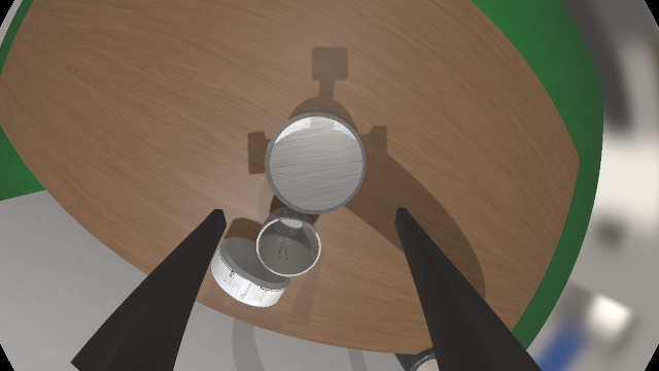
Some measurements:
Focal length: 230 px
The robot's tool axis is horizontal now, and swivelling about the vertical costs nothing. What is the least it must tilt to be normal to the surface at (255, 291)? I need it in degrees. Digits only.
78

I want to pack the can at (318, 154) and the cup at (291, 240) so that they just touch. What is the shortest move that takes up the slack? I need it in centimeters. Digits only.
1.1

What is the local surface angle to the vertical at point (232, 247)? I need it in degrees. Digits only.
0

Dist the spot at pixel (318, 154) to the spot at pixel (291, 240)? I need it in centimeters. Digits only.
14.2

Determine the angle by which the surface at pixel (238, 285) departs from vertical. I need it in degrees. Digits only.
79

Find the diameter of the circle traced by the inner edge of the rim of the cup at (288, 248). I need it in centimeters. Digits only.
5.4

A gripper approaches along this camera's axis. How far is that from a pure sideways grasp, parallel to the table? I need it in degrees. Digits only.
77

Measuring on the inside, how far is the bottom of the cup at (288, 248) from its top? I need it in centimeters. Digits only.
7.8

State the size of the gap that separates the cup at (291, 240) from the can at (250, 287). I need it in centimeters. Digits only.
1.3

